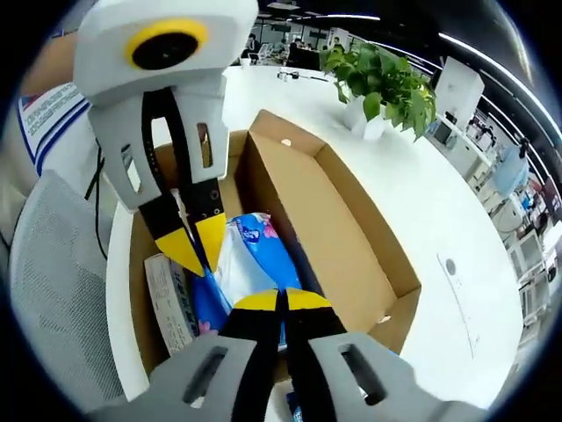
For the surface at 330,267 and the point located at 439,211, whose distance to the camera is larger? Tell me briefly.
Looks like the point located at 439,211.

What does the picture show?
Two grippers with yellow tips are working at an open cardboard box on a white table, with a leafy plant behind it.

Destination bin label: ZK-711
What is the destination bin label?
ZK-711

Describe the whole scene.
An open cardboard box holding blue and white packages sits on a white table, with two yellow-tipped grippers at it. A green plant in a white pot stands farther back on the table. Behind it is a bright indoor space with long ceiling lights and assorted equipment.

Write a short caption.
Grippers reach into an open cardboard box on a white table.

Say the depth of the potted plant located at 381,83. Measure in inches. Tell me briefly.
The depth is 12.9 in.

